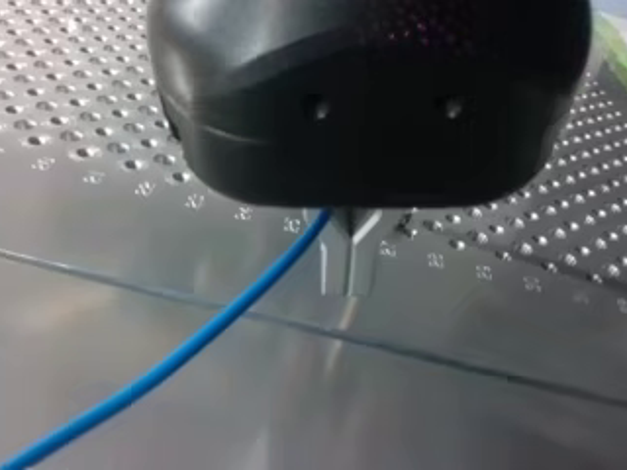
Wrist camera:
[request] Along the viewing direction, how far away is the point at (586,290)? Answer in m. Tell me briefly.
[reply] The scene depth at the point at (586,290) is 0.25 m.
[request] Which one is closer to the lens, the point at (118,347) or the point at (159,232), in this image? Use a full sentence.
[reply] When the point at (118,347) and the point at (159,232) are compared by distance to the camera, the closer is the point at (118,347).
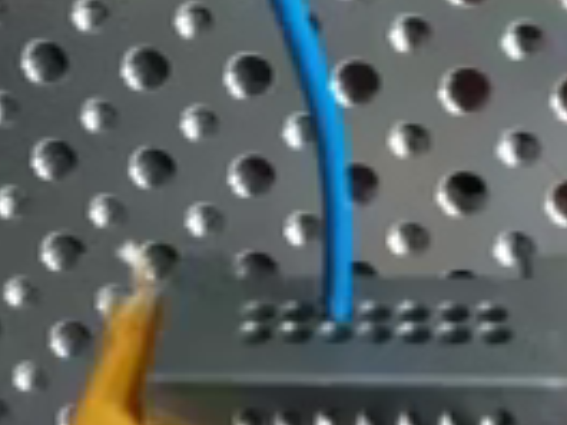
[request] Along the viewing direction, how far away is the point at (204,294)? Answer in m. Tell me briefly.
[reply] The scene depth at the point at (204,294) is 0.13 m.
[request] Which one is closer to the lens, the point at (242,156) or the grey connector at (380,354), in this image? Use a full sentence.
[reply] When the point at (242,156) and the grey connector at (380,354) are compared by distance to the camera, the closer is the grey connector at (380,354).
